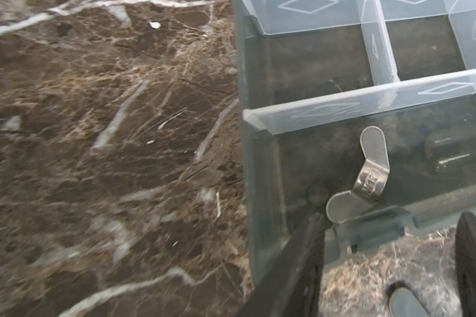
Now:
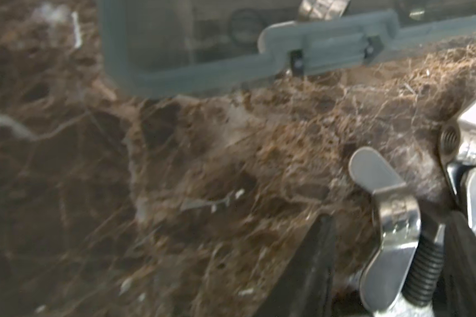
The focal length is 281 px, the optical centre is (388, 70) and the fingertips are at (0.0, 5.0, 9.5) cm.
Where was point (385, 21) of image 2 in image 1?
[412, 218]
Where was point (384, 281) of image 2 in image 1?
out of view
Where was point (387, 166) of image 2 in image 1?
[420, 306]
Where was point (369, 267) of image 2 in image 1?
out of view
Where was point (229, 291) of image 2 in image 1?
out of view
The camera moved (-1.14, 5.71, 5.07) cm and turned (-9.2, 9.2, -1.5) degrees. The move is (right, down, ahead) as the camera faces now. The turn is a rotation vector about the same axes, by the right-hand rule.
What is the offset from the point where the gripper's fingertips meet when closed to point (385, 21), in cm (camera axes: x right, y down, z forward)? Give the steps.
Same point in image 1: (412, 218)
Lens distortion: small, but non-square pixels can throw off triangulation
Depth by eye ~ 8.7 cm
Right of the camera = (x - centre x) * depth / focal length = (385 - 388) * 8.7 / 281 = -0.1 cm
Down from the camera = (y - centre y) * depth / focal length = (21 - 70) * 8.7 / 281 = -1.5 cm
Offset = (right, down, depth) - fingertips = (-0.1, -1.5, 8.7) - (0.0, 5.0, 9.5) = (-0.1, -6.5, -0.8) cm
Between the fingers? no
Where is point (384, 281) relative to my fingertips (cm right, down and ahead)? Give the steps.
Same point in image 1: out of view, so can't triangulate
Depth by eye ~ 10.7 cm
Right of the camera ~ -0.1 cm
Down from the camera ~ 7.6 cm
Offset = (right, down, depth) - fingertips = (-0.1, 7.6, 10.7) - (0.0, 5.0, 9.5) = (-0.1, 2.6, 1.2) cm
Between the fingers? no
